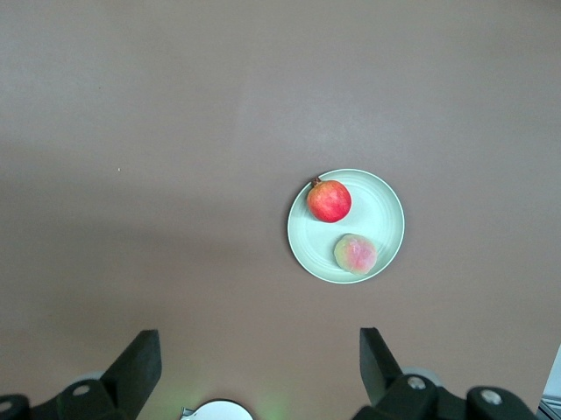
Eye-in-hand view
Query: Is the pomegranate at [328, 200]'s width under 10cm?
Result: Yes.
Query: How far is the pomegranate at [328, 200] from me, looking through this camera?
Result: I'd estimate 59.3cm.
